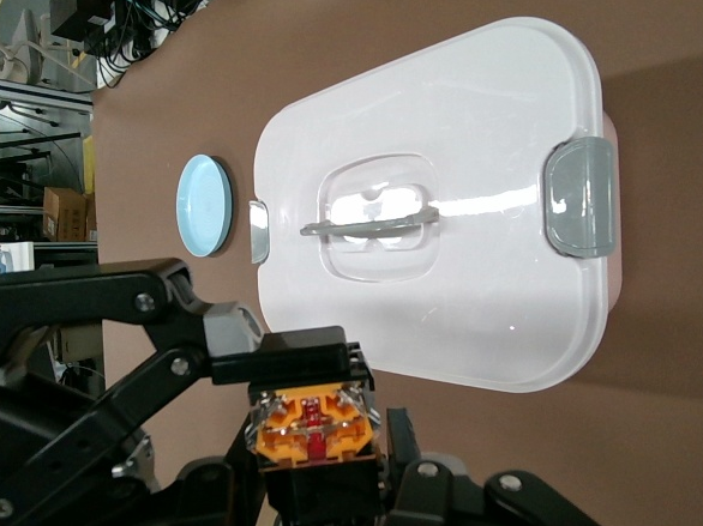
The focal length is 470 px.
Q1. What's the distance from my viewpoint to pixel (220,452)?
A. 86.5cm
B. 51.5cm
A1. A

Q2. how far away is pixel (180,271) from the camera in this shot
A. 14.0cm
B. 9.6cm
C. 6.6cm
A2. A

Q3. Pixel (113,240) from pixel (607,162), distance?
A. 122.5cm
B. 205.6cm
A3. A

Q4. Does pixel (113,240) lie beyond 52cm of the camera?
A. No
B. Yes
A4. B

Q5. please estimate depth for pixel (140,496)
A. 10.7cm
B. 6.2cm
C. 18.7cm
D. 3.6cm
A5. A

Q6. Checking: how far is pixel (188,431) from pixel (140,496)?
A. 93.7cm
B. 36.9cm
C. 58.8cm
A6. A

